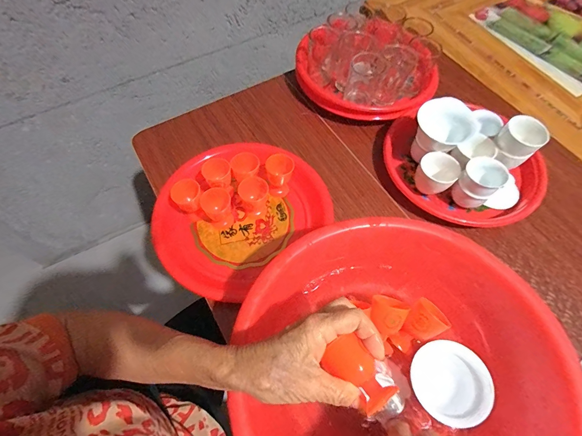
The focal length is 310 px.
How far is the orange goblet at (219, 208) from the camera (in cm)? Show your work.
Opposite edges: (217, 187), (218, 228)
Real size ≈ 6.0 cm
Size in the image = √((218 - 217)² + (228 - 187)²) = 41 px
Depth = focal length × real size / size in the image = 310 × 6.0 / 41 = 45.4 cm
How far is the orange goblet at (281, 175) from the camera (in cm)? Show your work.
Opposite edges: (279, 153), (279, 197)
Real size ≈ 6.8 cm
Size in the image = 197 - 153 = 44 px
Depth = focal length × real size / size in the image = 310 × 6.8 / 44 = 47.9 cm
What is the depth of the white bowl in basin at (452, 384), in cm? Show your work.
Opposite edges: (452, 340), (452, 429)
Real size ≈ 9.5 cm
Size in the image = 429 - 340 = 89 px
Depth = focal length × real size / size in the image = 310 × 9.5 / 89 = 33.1 cm
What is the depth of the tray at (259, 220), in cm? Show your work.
Opposite edges: (168, 273), (301, 158)
Real size ≈ 26.1 cm
Size in the image = √((301 - 168)² + (273 - 158)²) = 176 px
Depth = focal length × real size / size in the image = 310 × 26.1 / 176 = 46.0 cm
